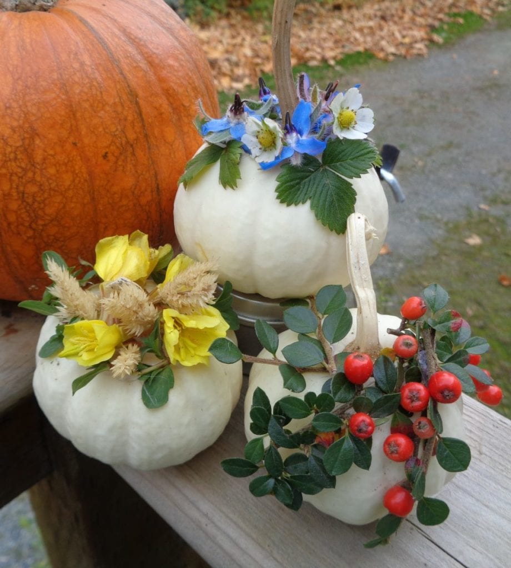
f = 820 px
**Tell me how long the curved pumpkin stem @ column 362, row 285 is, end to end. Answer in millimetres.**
55

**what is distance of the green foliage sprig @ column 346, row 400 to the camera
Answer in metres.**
0.295

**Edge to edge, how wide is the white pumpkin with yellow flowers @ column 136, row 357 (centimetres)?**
8.2

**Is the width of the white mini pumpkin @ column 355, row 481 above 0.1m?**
No.

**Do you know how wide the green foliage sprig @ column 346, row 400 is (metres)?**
0.107

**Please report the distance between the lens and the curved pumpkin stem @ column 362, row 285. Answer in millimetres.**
311

